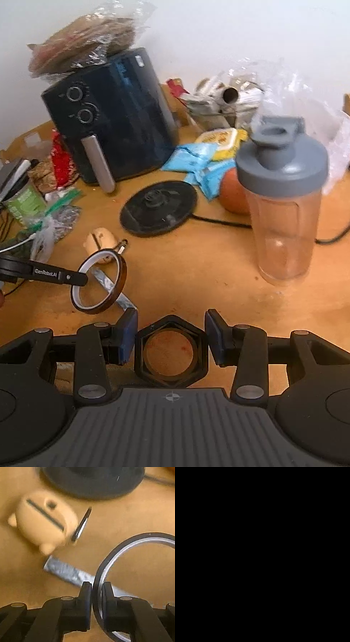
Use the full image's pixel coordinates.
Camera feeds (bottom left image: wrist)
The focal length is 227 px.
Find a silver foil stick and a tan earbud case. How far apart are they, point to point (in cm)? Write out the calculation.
Silver foil stick: at (69, 572), depth: about 22.6 cm
Tan earbud case: at (43, 526), depth: about 21.7 cm
Difference across the image: about 5.2 cm
Depth difference = 22.6 - 21.7 = 0.9 cm
Total distance = sqrt(difference across the image^2 + depth difference^2) = sqrt(5.2^2 + 0.9^2) = 5.3 cm
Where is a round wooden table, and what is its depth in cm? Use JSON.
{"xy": [160, 522], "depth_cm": 29.1}
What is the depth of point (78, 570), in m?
0.23
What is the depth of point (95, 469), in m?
0.29
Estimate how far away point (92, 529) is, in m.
0.27
